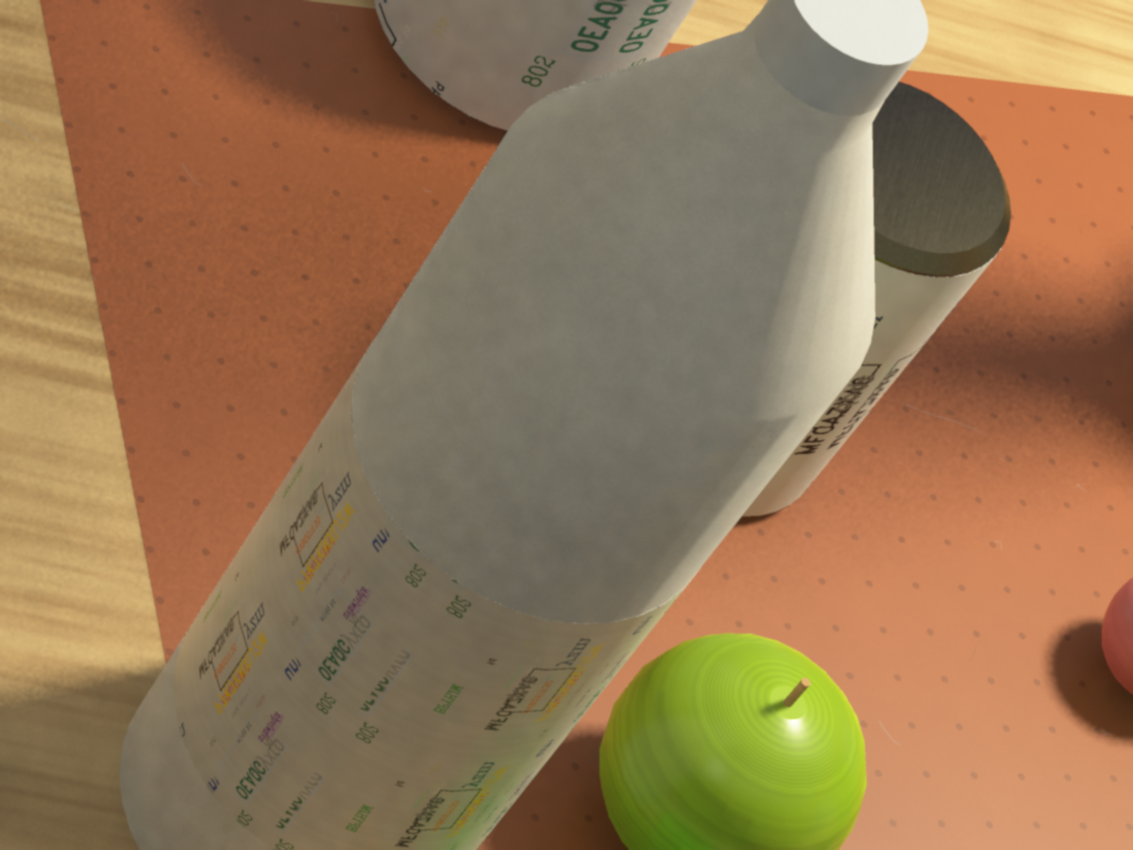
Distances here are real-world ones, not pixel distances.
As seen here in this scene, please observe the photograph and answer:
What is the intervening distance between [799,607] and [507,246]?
1.053 ft

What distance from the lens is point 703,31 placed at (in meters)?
1.24

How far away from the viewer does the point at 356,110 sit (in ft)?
3.79

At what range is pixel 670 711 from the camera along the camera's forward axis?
1006mm

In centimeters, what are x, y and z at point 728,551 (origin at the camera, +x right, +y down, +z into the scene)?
(4.5, 3.5, 111.7)

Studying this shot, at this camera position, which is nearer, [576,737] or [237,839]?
[237,839]

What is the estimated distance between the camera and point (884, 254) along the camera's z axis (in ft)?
3.39

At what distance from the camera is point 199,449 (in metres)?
1.06

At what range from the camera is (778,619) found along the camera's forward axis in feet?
3.64

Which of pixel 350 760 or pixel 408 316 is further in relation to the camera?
pixel 350 760

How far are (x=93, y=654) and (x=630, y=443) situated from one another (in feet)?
0.77

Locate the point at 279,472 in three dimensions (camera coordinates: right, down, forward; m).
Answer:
(-0.076, 0.013, 1.067)

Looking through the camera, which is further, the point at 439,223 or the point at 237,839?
the point at 439,223

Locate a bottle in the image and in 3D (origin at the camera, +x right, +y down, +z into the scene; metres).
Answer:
(535, 448), at (-0.006, 0.005, 0.830)

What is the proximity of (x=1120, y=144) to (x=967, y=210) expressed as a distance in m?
0.25

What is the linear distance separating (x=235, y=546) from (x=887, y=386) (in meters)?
0.18

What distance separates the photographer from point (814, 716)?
1.01 metres

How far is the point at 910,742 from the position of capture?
1105mm
